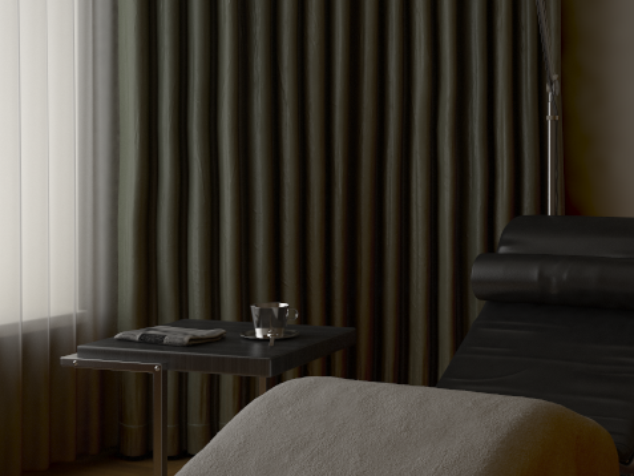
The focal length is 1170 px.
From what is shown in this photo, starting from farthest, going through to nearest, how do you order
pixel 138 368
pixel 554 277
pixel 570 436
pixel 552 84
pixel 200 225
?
pixel 200 225, pixel 552 84, pixel 554 277, pixel 138 368, pixel 570 436

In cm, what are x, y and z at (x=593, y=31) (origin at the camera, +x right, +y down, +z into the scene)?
(101, -76, 419)

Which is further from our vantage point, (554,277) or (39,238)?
(39,238)

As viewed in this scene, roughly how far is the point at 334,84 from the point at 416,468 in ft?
6.89

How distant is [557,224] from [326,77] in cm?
107

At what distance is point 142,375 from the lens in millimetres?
3851

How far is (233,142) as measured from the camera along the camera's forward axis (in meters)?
3.80

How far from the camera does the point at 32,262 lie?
359 cm

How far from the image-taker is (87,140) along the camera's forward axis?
3751mm

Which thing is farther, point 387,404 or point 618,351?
point 618,351

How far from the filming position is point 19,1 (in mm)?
3496

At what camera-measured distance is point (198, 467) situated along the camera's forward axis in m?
2.19

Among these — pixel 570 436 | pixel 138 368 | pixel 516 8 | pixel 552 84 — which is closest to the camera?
pixel 570 436

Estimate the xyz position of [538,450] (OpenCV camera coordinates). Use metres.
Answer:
(0.40, 0.38, 2.09)

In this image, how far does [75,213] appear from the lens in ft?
12.0

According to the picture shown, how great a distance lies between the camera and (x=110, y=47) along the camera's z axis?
12.5ft

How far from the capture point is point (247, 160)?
3.86 meters

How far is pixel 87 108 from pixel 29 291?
60 centimetres

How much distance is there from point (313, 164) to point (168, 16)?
2.19ft

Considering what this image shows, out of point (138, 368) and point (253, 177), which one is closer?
point (138, 368)

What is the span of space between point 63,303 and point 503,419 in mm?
1924

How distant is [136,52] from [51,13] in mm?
287

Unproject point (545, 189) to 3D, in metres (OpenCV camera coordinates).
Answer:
(0.80, -0.17, 4.08)
